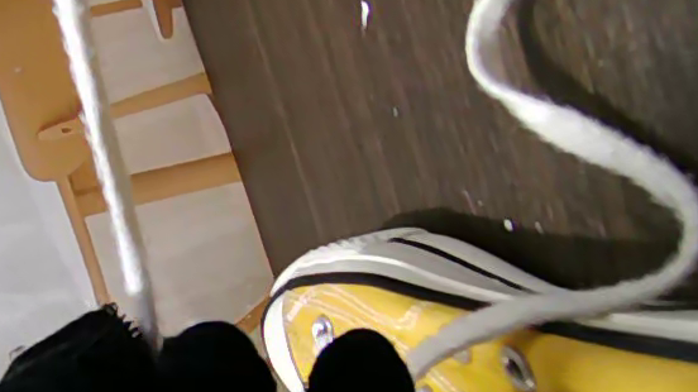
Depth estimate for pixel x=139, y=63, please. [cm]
About 35.8 cm

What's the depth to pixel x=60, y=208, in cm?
About 33.4 cm

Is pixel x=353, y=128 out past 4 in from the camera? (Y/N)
Y

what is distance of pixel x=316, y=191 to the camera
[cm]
About 27.5 cm

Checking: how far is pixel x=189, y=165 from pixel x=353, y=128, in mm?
About 159 mm

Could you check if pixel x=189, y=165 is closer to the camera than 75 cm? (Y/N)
Y

